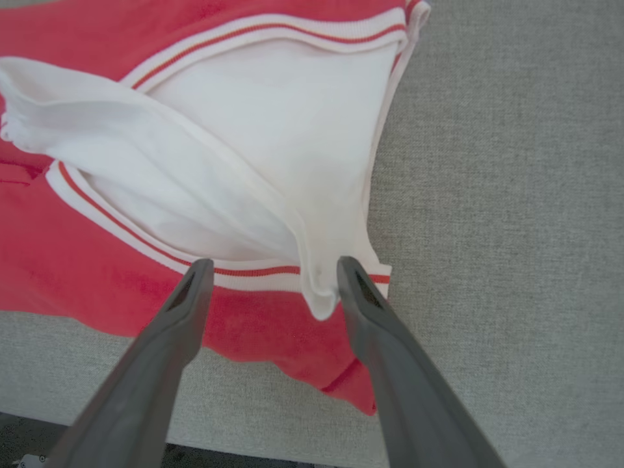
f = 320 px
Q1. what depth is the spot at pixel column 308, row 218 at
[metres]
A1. Maybe 0.134m.

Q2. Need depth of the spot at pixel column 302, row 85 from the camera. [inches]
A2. I'd say 5.5in.

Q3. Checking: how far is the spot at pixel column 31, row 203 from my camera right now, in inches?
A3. Its depth is about 5.6in.

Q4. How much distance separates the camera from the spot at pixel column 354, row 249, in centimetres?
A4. Estimated at 13.9cm.

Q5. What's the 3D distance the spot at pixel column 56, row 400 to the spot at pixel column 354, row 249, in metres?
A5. approx 0.182m

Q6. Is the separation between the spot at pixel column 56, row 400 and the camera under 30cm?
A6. yes

